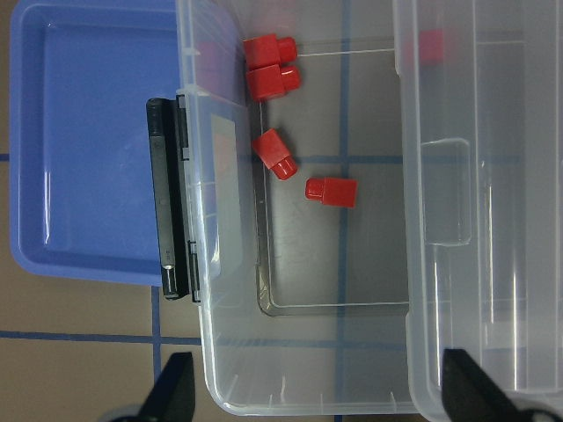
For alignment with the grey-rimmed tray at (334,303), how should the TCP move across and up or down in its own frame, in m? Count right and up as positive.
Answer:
+0.048, -0.095
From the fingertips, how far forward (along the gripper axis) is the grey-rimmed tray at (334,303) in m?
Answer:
0.341
